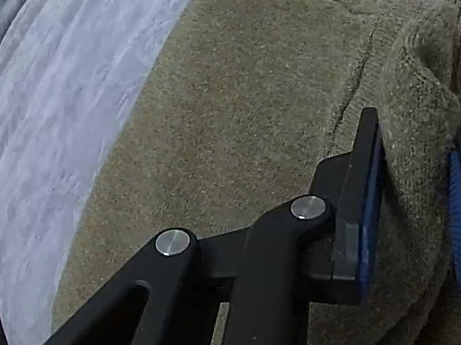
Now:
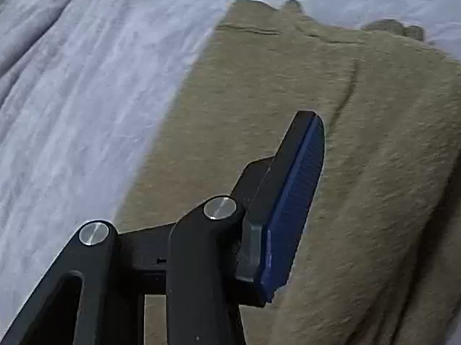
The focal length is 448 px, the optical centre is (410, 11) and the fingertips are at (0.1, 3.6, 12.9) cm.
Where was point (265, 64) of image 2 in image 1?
[268, 24]
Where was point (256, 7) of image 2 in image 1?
out of view
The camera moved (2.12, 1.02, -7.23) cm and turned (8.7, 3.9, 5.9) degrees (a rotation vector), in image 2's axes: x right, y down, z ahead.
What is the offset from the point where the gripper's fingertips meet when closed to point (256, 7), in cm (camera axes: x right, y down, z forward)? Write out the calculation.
In image 1: out of view, so can't triangulate
Depth by eye ≈ 30.4 cm
Right of the camera ≈ -10.9 cm
Down from the camera ≈ -0.3 cm
From the fingertips = (right, down, depth) - fingertips = (-10.9, -0.3, 30.4) - (0.1, 3.6, 12.9) = (-11.0, -3.9, 17.5) cm
Between the fingers? no
